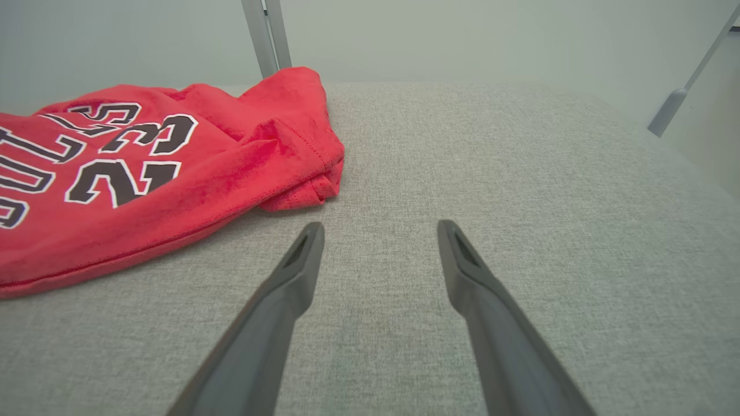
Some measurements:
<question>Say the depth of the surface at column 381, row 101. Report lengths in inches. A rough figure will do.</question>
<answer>The depth is 12 inches.</answer>
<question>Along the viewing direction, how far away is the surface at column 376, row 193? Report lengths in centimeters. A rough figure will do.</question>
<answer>I'd estimate 20 centimeters.</answer>
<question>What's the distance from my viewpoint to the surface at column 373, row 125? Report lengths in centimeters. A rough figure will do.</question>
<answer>Roughly 27 centimeters.</answer>
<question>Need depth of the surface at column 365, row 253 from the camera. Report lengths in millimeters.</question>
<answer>Looks like 164 millimeters.</answer>
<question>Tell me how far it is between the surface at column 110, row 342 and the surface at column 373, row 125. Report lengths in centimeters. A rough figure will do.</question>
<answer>23 centimeters</answer>
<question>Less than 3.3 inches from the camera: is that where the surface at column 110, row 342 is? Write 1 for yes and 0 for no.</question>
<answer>0</answer>
